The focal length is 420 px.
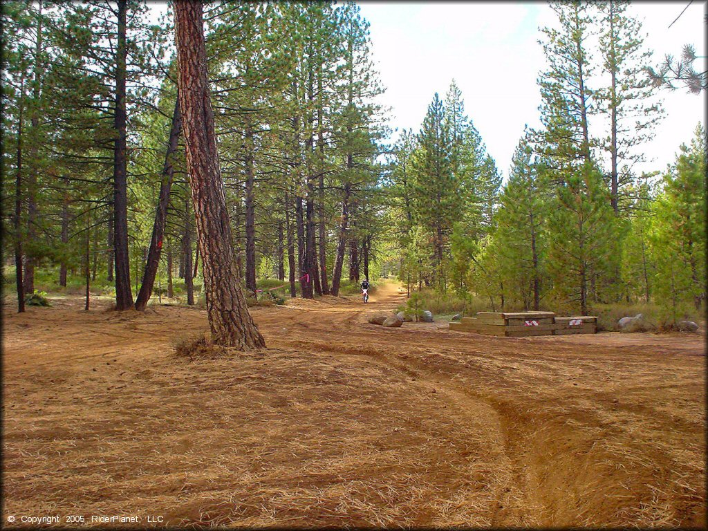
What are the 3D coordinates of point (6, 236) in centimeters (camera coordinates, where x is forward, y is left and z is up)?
(1024, 847, 70)

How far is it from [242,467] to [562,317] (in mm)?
11010

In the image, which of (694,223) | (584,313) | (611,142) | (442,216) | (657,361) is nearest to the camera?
(657,361)

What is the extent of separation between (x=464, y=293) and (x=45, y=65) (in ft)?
45.4

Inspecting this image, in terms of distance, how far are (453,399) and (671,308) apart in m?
7.75

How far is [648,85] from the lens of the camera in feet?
11.7

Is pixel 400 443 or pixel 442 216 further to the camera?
pixel 442 216

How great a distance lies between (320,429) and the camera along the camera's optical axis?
3432 mm

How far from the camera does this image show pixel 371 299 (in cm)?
3028

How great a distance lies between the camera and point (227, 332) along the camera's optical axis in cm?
603

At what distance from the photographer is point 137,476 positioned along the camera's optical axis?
2541 mm

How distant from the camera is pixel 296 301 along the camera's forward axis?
20891 mm

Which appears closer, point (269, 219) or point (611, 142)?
point (611, 142)

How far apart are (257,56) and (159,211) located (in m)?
5.75

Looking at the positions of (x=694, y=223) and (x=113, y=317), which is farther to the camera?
(x=113, y=317)

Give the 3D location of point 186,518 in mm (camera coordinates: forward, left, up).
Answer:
(2109, 842, -1272)

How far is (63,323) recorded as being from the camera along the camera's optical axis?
10.6m

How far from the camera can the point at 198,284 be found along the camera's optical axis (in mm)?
33406

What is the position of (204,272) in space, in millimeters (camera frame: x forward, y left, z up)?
(6172, 2199, -107)

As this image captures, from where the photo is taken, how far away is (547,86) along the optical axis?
18.8 m

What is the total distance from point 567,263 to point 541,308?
2265 mm

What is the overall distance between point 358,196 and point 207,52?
16027 millimetres

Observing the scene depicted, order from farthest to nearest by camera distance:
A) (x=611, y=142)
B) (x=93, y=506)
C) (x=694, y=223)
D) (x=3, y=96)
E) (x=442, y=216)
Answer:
1. (x=442, y=216)
2. (x=611, y=142)
3. (x=3, y=96)
4. (x=694, y=223)
5. (x=93, y=506)
